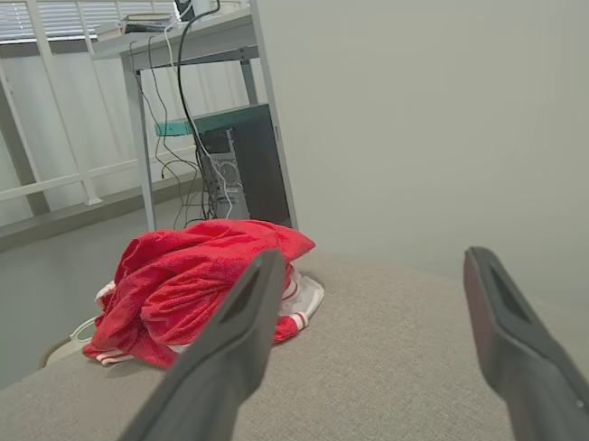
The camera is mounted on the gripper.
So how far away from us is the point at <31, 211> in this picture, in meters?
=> The depth is 2.088 m.
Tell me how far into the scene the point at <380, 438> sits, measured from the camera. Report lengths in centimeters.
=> Estimated at 28.5 cm.
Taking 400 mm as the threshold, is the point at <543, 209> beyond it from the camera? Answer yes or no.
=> yes
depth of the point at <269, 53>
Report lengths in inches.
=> 36.5 in or so.
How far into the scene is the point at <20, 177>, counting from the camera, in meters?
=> Roughly 2.021 m from the viewpoint.
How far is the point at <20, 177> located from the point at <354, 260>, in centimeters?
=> roughly 187.5 cm
